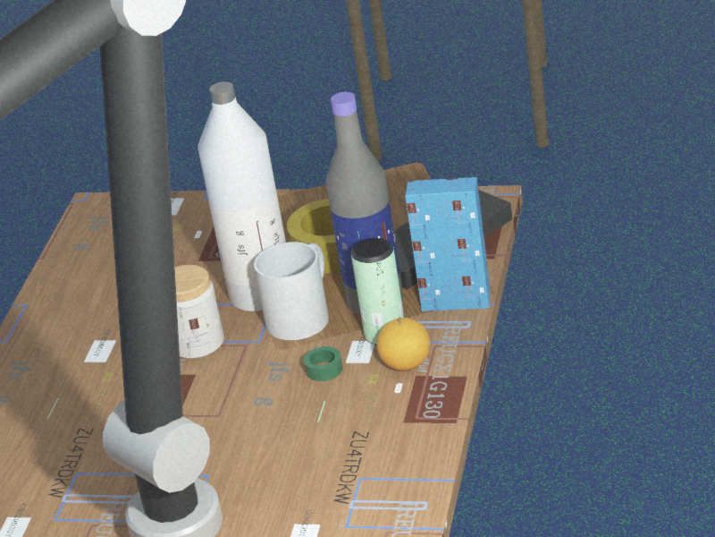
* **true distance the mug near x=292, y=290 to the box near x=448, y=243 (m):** 0.2
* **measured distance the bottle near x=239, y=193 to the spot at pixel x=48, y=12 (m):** 0.6
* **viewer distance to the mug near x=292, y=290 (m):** 2.5
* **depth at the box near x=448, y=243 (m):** 2.5
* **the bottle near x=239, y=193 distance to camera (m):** 2.5
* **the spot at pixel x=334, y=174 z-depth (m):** 2.5
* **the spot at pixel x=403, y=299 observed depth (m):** 2.6
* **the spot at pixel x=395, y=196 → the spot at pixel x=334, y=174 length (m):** 0.3
